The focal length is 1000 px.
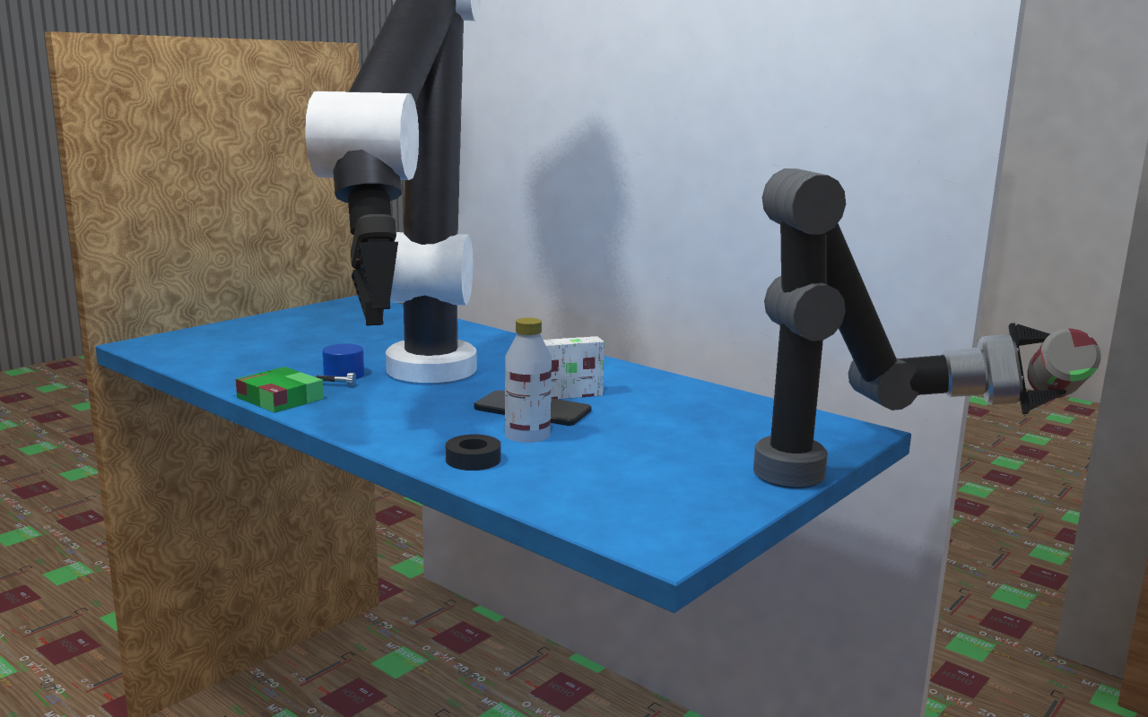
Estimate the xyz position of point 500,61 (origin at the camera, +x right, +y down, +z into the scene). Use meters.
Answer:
(-0.128, -0.522, 1.752)

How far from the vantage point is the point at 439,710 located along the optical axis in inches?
69.17

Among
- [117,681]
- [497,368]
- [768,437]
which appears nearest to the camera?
[768,437]

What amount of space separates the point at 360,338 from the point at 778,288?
78.2 centimetres

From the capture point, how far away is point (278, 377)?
1301 mm

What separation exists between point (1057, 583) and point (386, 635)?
58.52 inches

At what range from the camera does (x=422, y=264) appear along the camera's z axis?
4.401 ft

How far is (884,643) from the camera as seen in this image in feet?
4.894

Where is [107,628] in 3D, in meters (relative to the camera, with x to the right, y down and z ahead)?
(-0.927, 0.537, 1.982)

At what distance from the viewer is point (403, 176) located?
44.57 inches

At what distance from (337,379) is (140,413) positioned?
0.451 m

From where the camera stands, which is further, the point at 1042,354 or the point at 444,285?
the point at 444,285

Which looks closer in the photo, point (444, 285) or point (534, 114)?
point (444, 285)

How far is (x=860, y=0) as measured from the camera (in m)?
1.320

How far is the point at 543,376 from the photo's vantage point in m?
1.157

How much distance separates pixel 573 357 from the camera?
1315 millimetres

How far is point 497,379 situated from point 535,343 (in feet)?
0.868
